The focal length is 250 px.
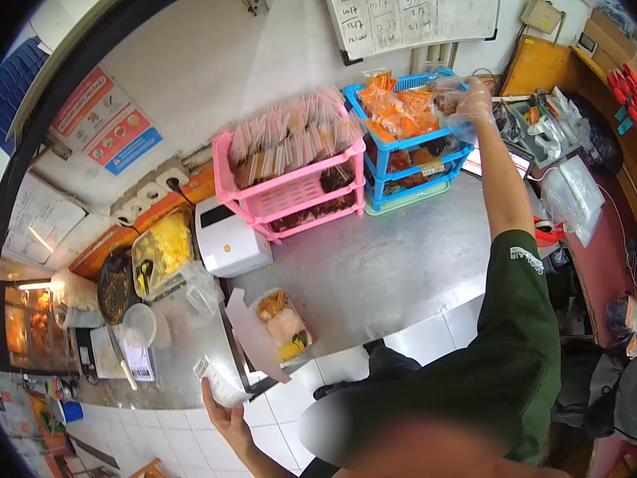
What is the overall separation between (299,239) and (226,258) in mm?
241

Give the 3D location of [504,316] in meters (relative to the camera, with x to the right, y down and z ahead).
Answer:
(0.194, 0.081, 0.193)

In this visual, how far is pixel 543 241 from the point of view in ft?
1.83

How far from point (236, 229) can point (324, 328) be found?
0.36 metres

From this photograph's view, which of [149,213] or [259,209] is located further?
[149,213]

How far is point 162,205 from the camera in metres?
0.75

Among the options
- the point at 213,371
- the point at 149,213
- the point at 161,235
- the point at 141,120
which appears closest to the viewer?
the point at 213,371

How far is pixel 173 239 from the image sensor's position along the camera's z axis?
0.68 m

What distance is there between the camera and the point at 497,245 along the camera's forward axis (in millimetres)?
268

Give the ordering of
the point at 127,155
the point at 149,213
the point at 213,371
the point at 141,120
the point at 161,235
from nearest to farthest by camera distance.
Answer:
the point at 213,371, the point at 141,120, the point at 127,155, the point at 161,235, the point at 149,213

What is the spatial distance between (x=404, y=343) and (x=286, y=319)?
78.87 inches

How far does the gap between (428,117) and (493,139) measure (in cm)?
19.8

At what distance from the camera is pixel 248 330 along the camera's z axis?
1.923 feet

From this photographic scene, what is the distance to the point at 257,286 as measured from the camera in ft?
2.44

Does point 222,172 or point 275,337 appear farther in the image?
point 275,337

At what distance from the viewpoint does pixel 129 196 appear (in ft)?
1.86

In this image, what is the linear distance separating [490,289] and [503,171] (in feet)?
0.60

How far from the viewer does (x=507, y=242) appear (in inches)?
9.74

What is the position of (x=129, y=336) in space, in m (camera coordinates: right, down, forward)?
(-0.699, 0.346, 0.641)

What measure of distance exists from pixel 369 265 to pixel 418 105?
0.46 meters

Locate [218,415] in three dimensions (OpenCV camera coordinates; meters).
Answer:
(-0.178, 0.302, 0.315)

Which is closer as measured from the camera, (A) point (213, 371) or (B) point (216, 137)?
(A) point (213, 371)

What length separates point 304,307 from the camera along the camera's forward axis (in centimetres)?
69.3
